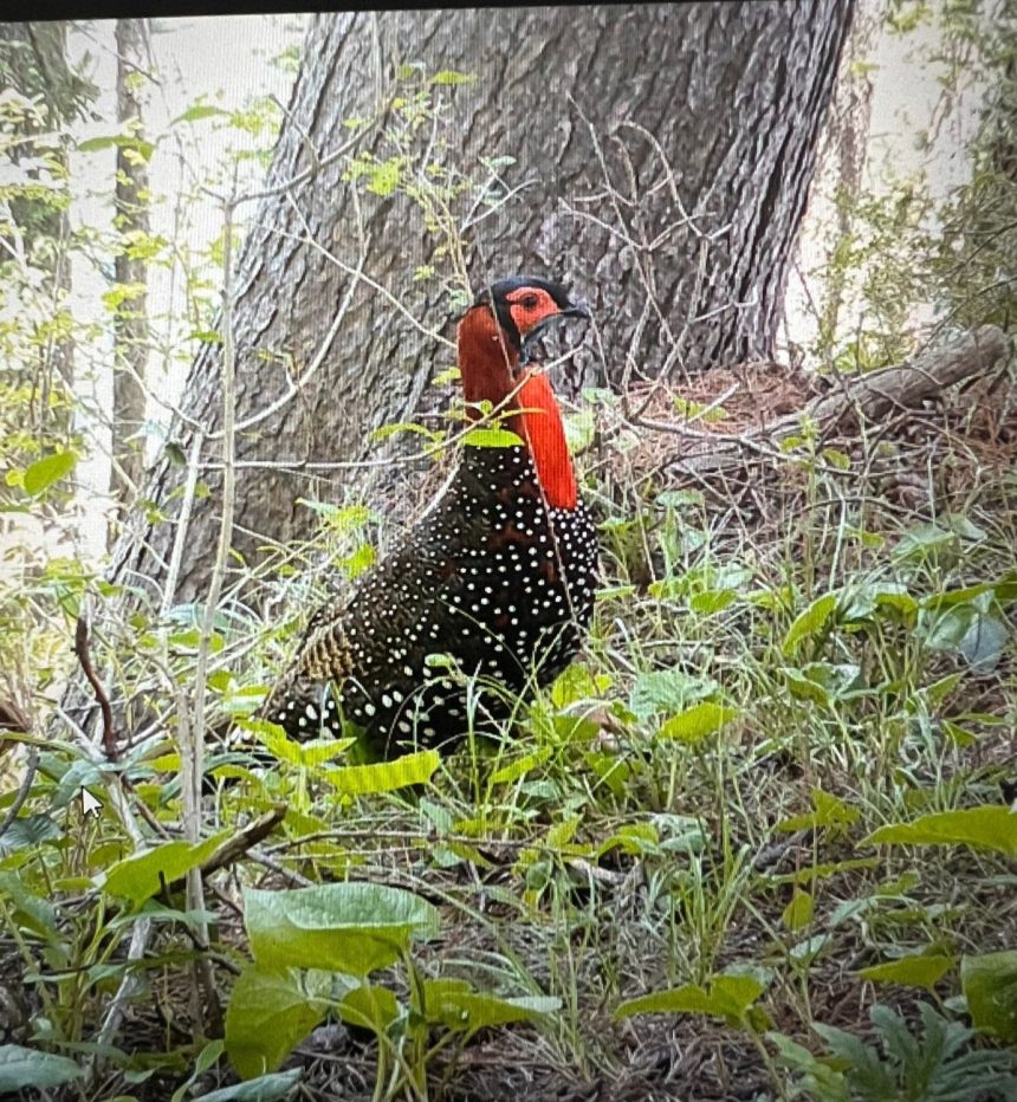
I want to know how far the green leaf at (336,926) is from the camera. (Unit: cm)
117.9

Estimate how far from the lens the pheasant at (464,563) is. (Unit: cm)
140.2

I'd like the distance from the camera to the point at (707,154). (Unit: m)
1.388

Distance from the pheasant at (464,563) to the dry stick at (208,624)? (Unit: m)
0.202

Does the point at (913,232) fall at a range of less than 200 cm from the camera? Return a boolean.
true

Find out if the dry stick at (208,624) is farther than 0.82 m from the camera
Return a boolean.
true

